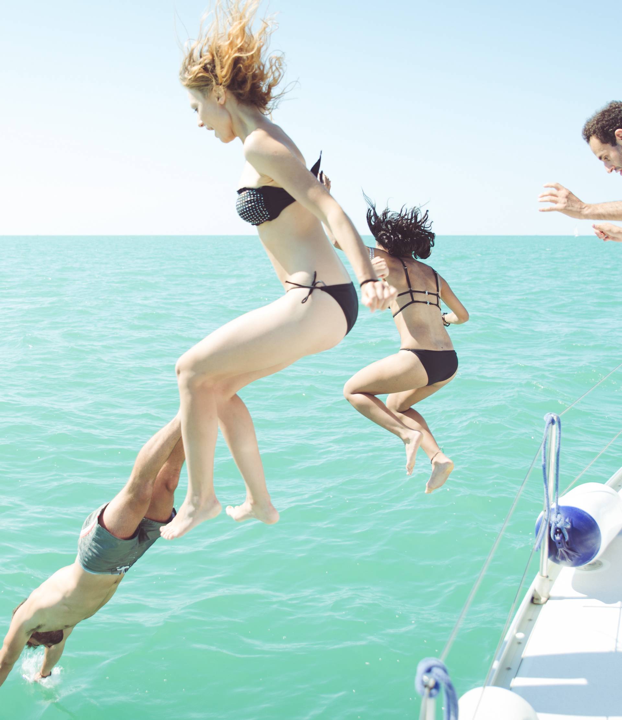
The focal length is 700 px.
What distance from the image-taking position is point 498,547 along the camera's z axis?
29.9ft

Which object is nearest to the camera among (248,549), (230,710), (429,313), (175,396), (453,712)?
(453,712)

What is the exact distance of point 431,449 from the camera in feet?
15.8

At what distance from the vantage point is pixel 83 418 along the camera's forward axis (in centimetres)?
1430

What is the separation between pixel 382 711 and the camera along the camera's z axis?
6.21 m

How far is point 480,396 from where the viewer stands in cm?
1631

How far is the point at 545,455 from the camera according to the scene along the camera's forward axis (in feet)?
14.2

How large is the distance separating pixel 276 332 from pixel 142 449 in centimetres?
130

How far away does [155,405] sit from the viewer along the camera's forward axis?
15445mm

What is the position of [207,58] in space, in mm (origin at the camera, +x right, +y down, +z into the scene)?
(-480, -1395, 3232)

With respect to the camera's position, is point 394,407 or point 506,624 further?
point 394,407

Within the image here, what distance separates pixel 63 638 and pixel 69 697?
65.2 inches

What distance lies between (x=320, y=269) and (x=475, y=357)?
59.4 feet

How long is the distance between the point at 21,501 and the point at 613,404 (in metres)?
12.0

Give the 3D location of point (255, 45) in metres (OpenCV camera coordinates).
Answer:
(-0.26, -1.46, 3.25)

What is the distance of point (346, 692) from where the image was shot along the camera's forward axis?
647 cm

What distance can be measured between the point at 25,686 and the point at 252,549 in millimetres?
3163

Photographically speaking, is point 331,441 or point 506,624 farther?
point 331,441

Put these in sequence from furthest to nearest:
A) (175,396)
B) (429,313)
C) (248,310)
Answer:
(248,310) > (175,396) > (429,313)

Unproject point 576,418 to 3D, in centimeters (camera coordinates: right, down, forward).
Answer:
(546, 119, 1438)

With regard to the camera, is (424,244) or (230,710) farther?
(230,710)

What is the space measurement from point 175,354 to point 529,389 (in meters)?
10.5

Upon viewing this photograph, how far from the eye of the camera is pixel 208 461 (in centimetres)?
358
